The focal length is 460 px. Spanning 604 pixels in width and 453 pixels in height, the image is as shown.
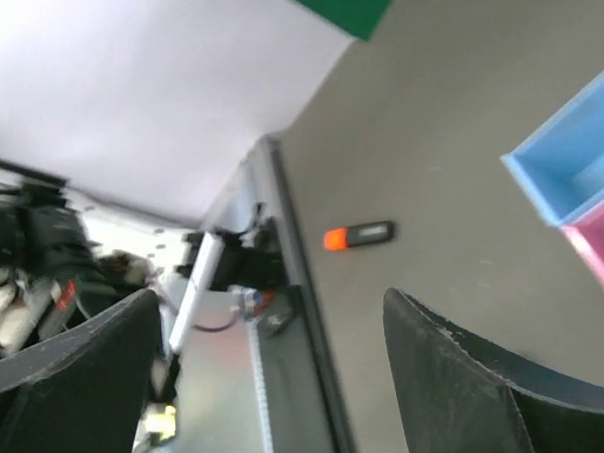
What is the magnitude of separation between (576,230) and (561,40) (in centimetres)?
21.8

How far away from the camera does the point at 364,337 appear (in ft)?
1.738

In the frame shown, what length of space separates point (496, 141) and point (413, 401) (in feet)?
1.291

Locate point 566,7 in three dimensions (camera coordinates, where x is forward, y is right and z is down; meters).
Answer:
(0.428, 0.241, -0.199)

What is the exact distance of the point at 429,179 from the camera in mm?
514

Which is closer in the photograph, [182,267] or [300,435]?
[300,435]

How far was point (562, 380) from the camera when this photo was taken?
79mm

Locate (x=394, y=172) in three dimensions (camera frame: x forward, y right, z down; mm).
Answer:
(565, 111, -65)

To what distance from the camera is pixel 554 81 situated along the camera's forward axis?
1.375 ft

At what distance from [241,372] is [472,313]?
0.429 m

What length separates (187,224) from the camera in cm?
103.5

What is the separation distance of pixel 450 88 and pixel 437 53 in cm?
6.3

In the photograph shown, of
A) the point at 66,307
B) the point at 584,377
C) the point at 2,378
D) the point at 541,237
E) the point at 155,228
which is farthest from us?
the point at 155,228

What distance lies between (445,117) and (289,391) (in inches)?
15.62

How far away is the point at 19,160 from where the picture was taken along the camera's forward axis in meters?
0.841

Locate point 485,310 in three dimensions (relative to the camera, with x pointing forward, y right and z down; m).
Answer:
(0.414, 0.163, 0.074)

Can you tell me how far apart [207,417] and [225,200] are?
1.403ft

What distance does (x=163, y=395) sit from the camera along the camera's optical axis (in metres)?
0.266

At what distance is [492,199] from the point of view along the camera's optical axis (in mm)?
439

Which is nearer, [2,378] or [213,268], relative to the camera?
[2,378]

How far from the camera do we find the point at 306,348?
611 millimetres

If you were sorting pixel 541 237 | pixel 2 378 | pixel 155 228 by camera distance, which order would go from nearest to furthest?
pixel 2 378
pixel 541 237
pixel 155 228

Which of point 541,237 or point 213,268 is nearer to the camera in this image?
point 541,237
